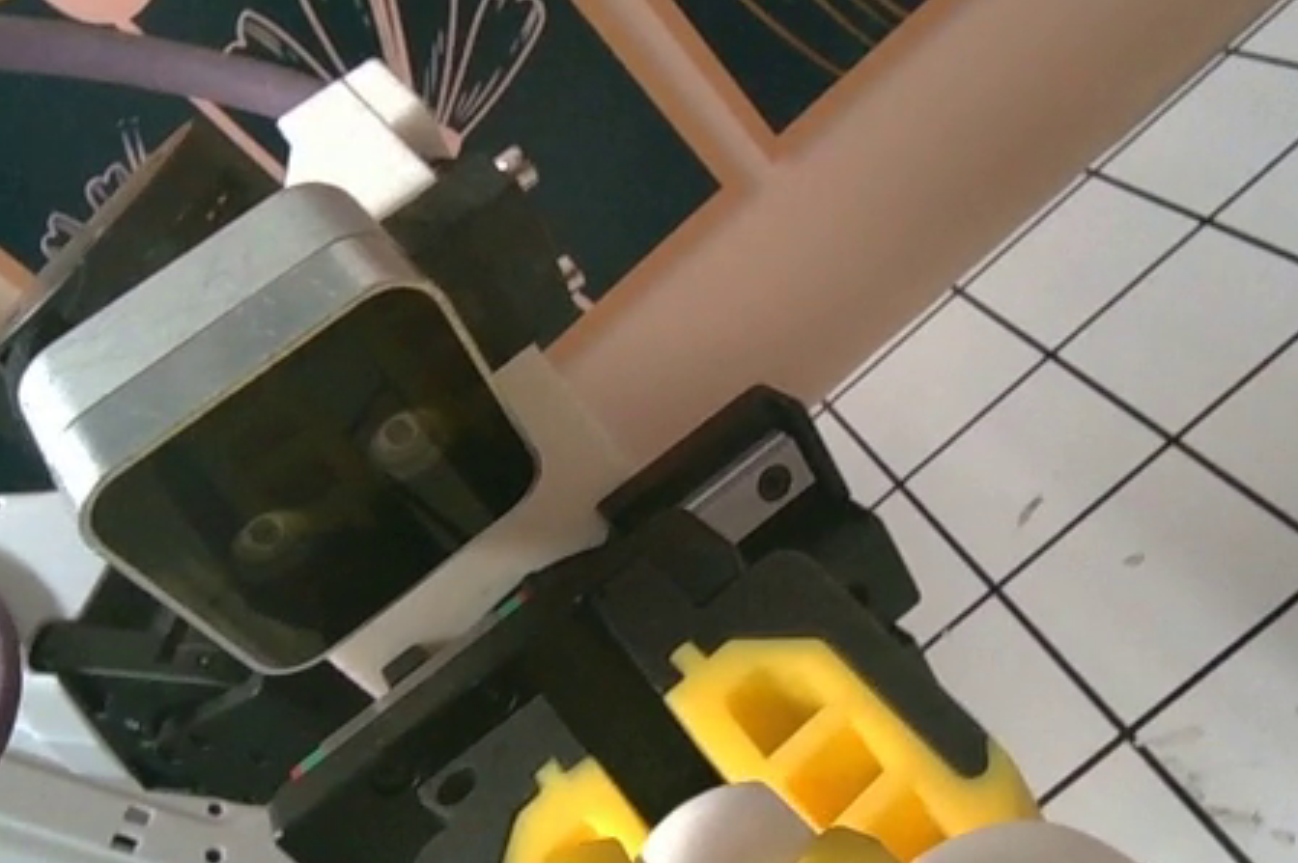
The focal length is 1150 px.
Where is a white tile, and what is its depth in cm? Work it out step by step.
Pixel: (1174, 566)
Opposite edges: (1069, 659), (1249, 504)
Size in the image = √((1249 − 1069)² + (659 − 504)²) = 238 px
Actual size ≈ 9.4 cm
Distance from the camera = focal length × actual size / size in the image = 1150 × 9.4 / 238 = 45.4 cm
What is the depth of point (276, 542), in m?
0.12
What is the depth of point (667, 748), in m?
0.14
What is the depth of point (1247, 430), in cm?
47.5
